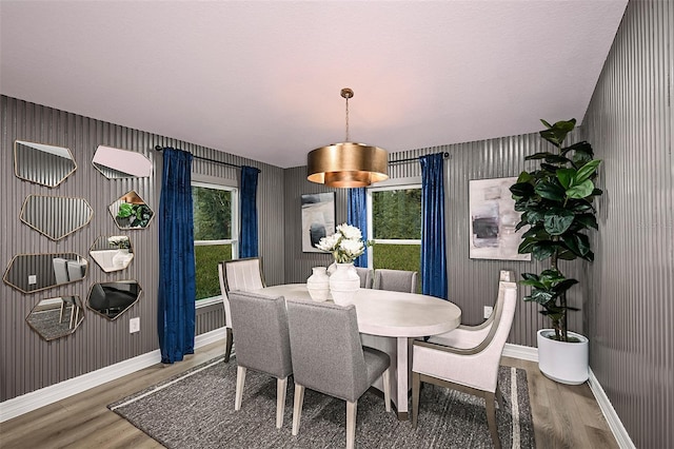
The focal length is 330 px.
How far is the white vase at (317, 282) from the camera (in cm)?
277.3
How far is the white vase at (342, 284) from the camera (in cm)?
261.5
